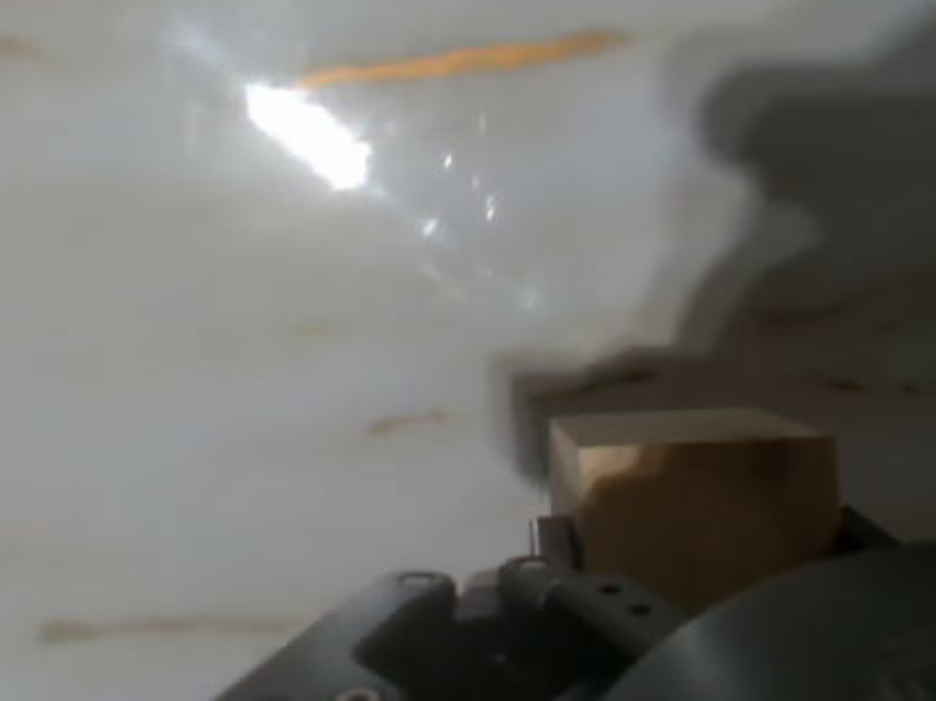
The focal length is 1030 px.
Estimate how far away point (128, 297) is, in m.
0.28
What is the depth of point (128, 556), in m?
0.29
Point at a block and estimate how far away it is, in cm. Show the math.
Pixel: (695, 492)
Opposite edges: (573, 516), (840, 507)
Span in the image = sqrt((840 - 573)^2 + (516 - 507)^2) = 267 px
True span: about 4.4 cm
Distance from the camera = focal length * true span / span in the image = 1030 * 4.4 / 267 = 17.0 cm
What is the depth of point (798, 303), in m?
0.28
